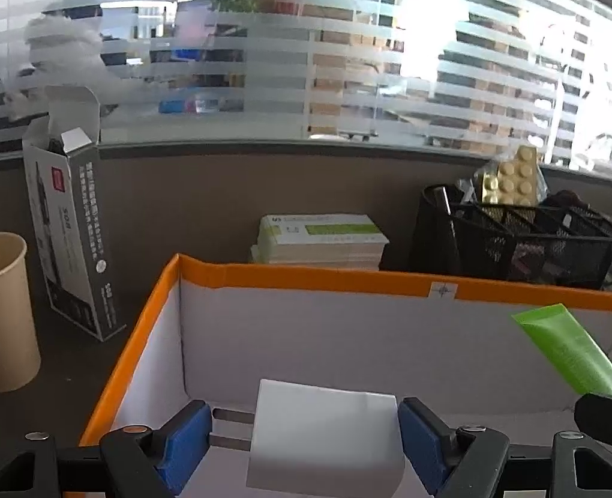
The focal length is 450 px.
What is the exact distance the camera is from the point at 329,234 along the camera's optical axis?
1.147ft

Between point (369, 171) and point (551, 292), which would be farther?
point (369, 171)

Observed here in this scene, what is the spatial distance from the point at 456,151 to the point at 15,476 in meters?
0.403

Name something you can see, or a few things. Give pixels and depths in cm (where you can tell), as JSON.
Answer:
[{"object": "white plug charger", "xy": [327, 446], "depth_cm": 12.6}, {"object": "black mesh organizer", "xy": [522, 239]}, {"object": "open tall carton", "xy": [72, 239], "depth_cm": 27.3}, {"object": "orange-rimmed white box", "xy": [306, 278], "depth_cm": 22.4}, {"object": "green tube", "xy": [570, 350], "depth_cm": 16.9}]

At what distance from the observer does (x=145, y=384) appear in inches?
6.97

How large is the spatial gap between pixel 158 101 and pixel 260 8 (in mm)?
105

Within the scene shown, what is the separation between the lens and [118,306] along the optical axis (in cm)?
34.3

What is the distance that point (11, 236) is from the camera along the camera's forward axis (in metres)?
0.258

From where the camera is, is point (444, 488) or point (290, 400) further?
point (290, 400)

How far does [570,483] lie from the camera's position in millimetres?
64

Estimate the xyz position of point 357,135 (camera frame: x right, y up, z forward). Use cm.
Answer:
(4.3, 9.6, 36.8)

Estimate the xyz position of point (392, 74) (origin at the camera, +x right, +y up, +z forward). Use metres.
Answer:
(0.071, 0.147, 0.350)

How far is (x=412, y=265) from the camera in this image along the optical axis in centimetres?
37.4

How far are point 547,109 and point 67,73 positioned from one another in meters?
0.435

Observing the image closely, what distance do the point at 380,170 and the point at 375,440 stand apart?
11.12 inches

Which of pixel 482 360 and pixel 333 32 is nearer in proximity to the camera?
pixel 482 360

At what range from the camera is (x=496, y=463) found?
77 millimetres

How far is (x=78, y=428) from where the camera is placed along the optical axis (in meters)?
0.235
